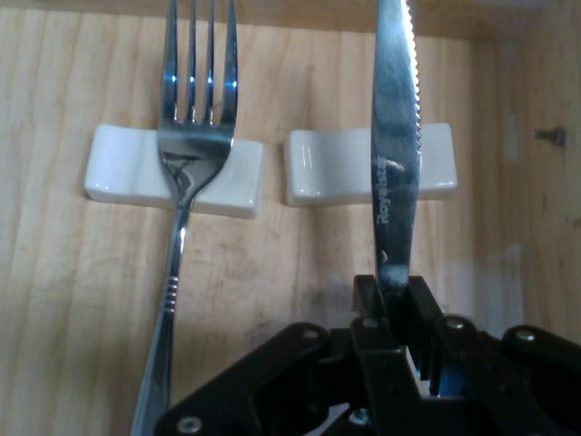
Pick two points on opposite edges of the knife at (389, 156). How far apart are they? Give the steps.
True size ≈ 1.4 cm
Opposite edges: (371, 156), (420, 156)
Size in pixels = 420 - 371 = 49 px
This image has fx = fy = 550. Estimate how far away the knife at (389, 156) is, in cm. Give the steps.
Depth = focal length * true size / size in pixels = 550 * 1.4 / 49 = 15.7 cm
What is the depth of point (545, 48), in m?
0.243
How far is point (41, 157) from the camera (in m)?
0.256
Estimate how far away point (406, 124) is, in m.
0.160
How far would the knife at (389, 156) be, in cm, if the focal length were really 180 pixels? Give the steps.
Depth = focal length * true size / size in pixels = 180 * 1.4 / 49 = 5.1 cm
